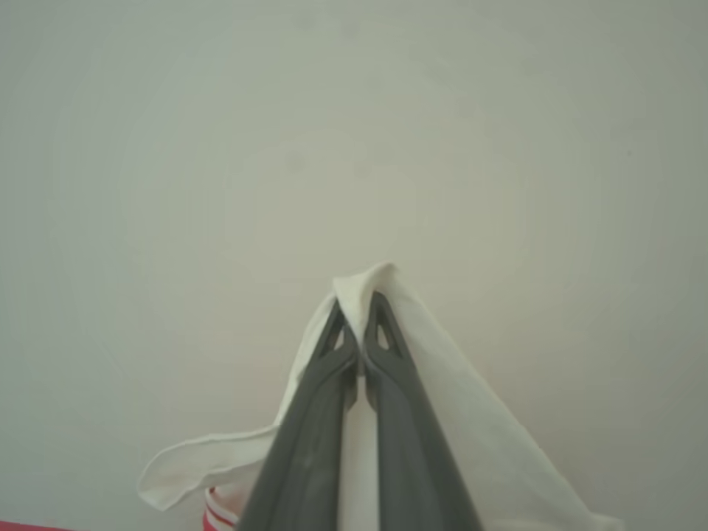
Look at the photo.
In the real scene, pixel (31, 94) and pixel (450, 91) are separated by 412 millimeters, point to point.
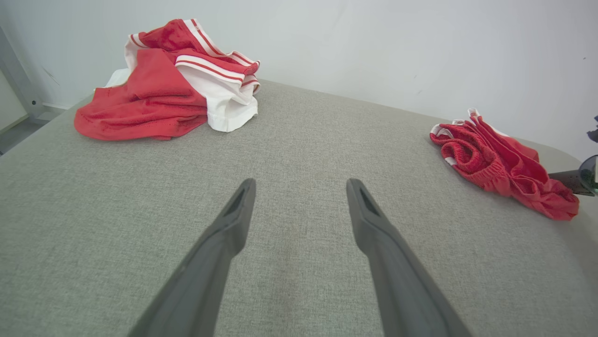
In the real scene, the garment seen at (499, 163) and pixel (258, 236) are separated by 270 millimeters, point to point.
